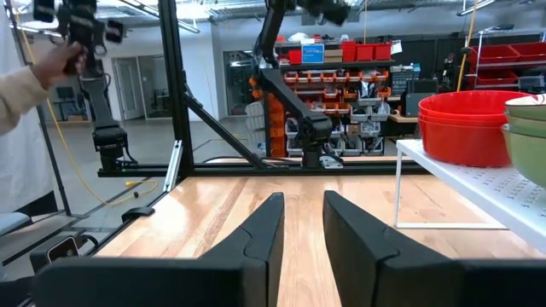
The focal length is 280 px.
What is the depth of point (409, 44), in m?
3.170
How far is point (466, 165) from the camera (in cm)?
30.4
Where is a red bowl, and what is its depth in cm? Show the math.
Position in the image: (465, 145)
Opposite edges: (462, 164), (466, 126)
Size in the image = sqrt((466 - 462)^2 + (164 - 126)^2) = 38 px
Real size ≈ 4.3 cm
Distance = focal length * real size / size in the image = 280 * 4.3 / 38 = 31.7 cm
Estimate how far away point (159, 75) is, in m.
4.561
